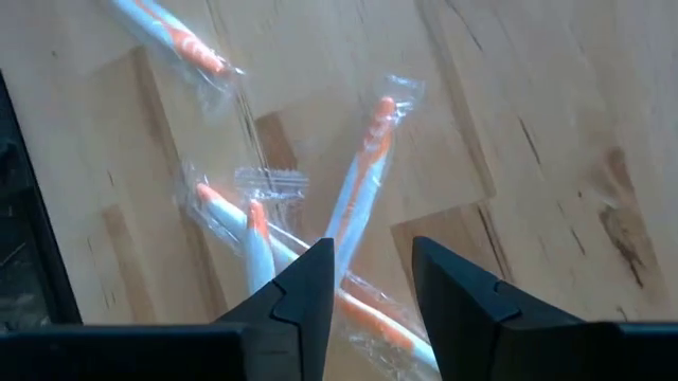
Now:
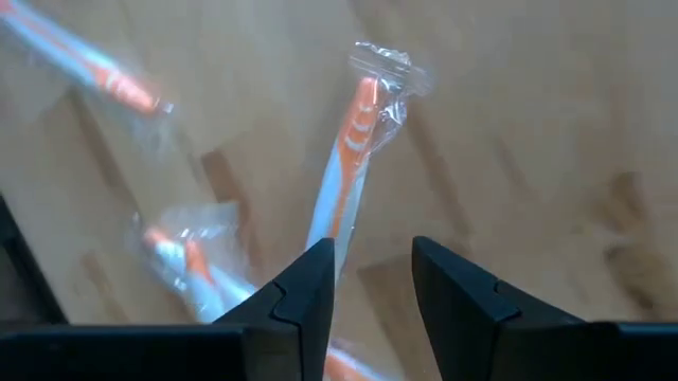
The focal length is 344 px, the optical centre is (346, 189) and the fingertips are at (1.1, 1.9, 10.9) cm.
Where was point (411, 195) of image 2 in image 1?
[446, 161]
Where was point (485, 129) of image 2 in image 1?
[511, 106]
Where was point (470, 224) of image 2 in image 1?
[493, 188]
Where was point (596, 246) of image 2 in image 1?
[593, 207]
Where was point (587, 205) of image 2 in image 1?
[586, 173]
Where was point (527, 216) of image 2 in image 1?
[540, 181]
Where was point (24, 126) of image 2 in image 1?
[78, 78]
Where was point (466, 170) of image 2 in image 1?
[494, 141]
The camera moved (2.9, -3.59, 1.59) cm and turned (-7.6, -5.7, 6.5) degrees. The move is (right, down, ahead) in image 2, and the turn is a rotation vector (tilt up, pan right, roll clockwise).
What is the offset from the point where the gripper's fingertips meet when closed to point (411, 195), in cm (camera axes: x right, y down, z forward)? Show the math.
Same point in image 1: (446, 161)
Lens distortion: small
Without the rotation = (446, 161) rotated by (7.6, 5.7, -6.5) degrees = (480, 99)
Shift in y = 99 − 195 = -96 px
Pixels from centre = 99 − 189 = -90 px
Depth = (focal length × move down − pixels from centre × move ahead) ÷ shift = (344 × (-3.59) − (-90) × 1.59) ÷ (-96) = (-1234.96 − (-143.1)) ÷ (-96) = -1091.86 ÷ (-96) = 11.4 cm
Right of the camera = (x − centre x) × depth ÷ focal length = (411 − 346) × 11.4 ÷ 344 = 2.2 cm
Down from the camera = (y − centre y) × depth ÷ focal length = (195 − 189) × 11.4 ÷ 344 = 0.2 cm
Offset = (right, down, depth) − fingertips = (2.2, 0.2, 11.4) − (1.1, 1.9, 10.9) = (1.1, -1.7, 0.5) cm
Between the fingers? maybe
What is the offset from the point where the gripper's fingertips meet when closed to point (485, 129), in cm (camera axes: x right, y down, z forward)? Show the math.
Same point in image 1: (511, 106)
Lens distortion: small
Without the rotation = (511, 106) rotated by (7.6, 5.7, -6.5) degrees = (550, 27)
Shift in y = 27 − 129 = -102 px
Pixels from centre = 27 − 189 = -162 px
Depth = (focal length × move down − pixels from centre × move ahead) ÷ shift = (344 × (-3.59) − (-162) × 1.59) ÷ (-102) = (-1234.96 − (-257.58)) ÷ (-102) = -977.38 ÷ (-102) = 9.6 cm
Right of the camera = (x − centre x) × depth ÷ focal length = (485 − 346) × 9.6 ÷ 344 = 3.9 cm
Down from the camera = (y − centre y) × depth ÷ focal length = (129 − 189) × 9.6 ÷ 344 = -1.7 cm
Offset = (right, down, depth) − fingertips = (3.9, -1.7, 9.6) − (1.1, 1.9, 10.9) = (2.8, -3.6, -1.3) cm
Between the fingers? no
